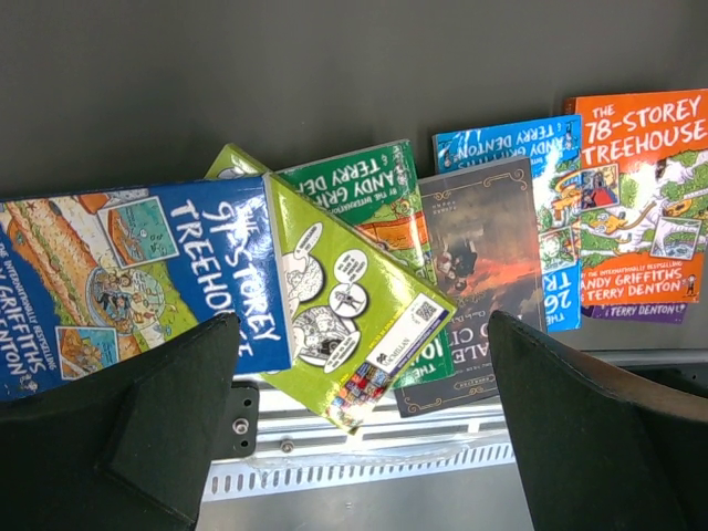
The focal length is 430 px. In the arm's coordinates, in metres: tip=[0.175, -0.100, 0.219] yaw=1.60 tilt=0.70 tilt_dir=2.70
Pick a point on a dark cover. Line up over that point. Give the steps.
Dark cover: pixel (478, 207)
Where the gripper would land: (284, 239)
Gap right in the image ≈ 0.151 m
Gap up in the image ≈ 0.013 m
Image right, in the arm's axes = (cos(yaw), sin(yaw)) = (cos(1.60), sin(1.60)) = (-0.029, 1.000)
Image up, in the arm's axes = (-sin(yaw), cos(yaw)) = (-1.000, -0.029)
Move = gap right * image right + gap up * image up = 0.151 * (-0.029, 1.000) + 0.013 * (-1.000, -0.029) = (-0.017, 0.151) m
Target = tip + move = (0.175, -0.100) + (-0.017, 0.151) = (0.158, 0.051) m
Distance to move = sqrt((-0.017)^2 + 0.151^2) = 0.152 m
Lined up before the move (within 0.02 m)? 0.152 >= 0.02, so no
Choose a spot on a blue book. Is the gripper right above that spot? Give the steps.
Blue book: pixel (549, 141)
Where the gripper would land: (284, 239)
Gap right in the image ≈ 0.227 m
Gap up in the image ≈ 0.062 m
Image right, in the arm's axes = (cos(yaw), sin(yaw)) = (cos(1.60), sin(1.60)) = (-0.029, 1.000)
Image up, in the arm's axes = (-sin(yaw), cos(yaw)) = (-1.000, -0.029)
Move = gap right * image right + gap up * image up = 0.227 * (-0.029, 1.000) + 0.062 * (-1.000, -0.029) = (-0.069, 0.225) m
Target = tip + move = (0.175, -0.100) + (-0.069, 0.225) = (0.106, 0.125) m
Distance to move = sqrt((-0.069)^2 + 0.225^2) = 0.235 m
Lined up (within 0.02 m)? 0.235 >= 0.02, so no
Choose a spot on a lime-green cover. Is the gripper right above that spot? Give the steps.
Lime-green cover: pixel (365, 314)
Where the gripper would land: (284, 239)
Gap right in the image ≈ 0.053 m
Gap up in the image ≈ -0.059 m
Image right, in the arm's axes = (cos(yaw), sin(yaw)) = (cos(1.60), sin(1.60)) = (-0.029, 1.000)
Image up, in the arm's axes = (-sin(yaw), cos(yaw)) = (-1.000, -0.029)
Move = gap right * image right + gap up * image up = 0.053 * (-0.029, 1.000) + (-0.059) * (-1.000, -0.029) = (0.057, 0.055) m
Target = tip + move = (0.175, -0.100) + (0.057, 0.055) = (0.232, -0.045) m
Distance to move = sqrt(0.057^2 + 0.055^2) = 0.079 m
Lined up (within 0.02 m)? 0.079 >= 0.02, so no
